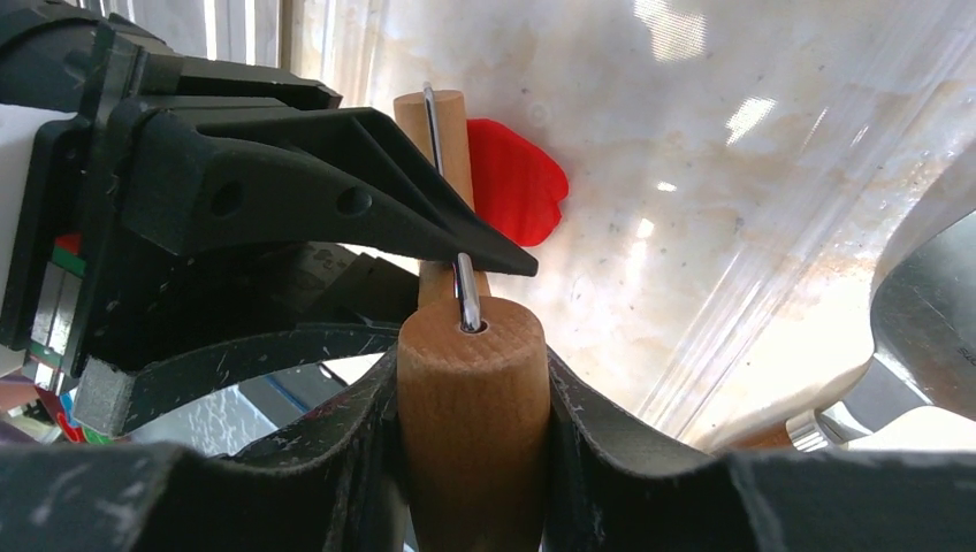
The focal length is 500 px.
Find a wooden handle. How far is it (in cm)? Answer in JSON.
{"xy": [472, 376], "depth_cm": 8.9}
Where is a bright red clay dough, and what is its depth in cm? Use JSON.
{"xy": [519, 183], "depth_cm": 23.7}
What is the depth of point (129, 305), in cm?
10.4
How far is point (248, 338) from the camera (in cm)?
12.4
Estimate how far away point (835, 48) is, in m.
0.160
